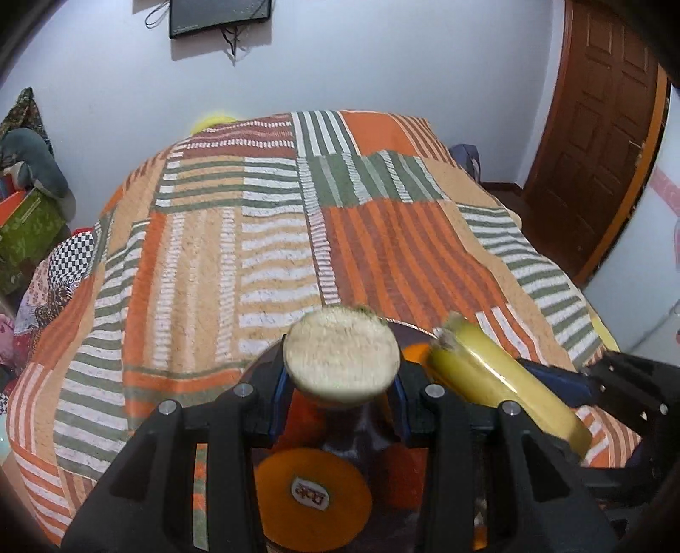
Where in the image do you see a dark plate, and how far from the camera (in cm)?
(409, 330), 19.6 cm

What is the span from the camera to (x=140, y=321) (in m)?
0.179

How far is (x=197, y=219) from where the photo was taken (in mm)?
269

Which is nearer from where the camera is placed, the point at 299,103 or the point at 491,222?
the point at 491,222

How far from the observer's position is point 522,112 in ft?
4.067

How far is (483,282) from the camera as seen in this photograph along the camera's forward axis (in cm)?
25.2

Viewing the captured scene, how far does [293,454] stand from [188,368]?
13.4 cm

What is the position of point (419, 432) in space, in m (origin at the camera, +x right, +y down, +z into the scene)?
(0.022, 0.045, 0.063)

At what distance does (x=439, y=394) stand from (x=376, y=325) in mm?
31

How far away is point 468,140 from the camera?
134.3 cm

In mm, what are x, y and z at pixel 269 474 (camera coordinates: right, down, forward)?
(-35, 97, 96)

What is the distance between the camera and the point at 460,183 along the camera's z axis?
0.413m

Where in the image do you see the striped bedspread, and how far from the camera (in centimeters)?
(254, 238), 27.8 centimeters

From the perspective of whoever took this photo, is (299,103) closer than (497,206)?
No

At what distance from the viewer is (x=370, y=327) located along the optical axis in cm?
7.8

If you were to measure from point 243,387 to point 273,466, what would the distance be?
6.2cm

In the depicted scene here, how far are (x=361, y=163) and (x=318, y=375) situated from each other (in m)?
0.366

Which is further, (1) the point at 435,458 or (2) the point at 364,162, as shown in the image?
(2) the point at 364,162

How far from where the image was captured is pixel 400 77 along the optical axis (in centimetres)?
96.5
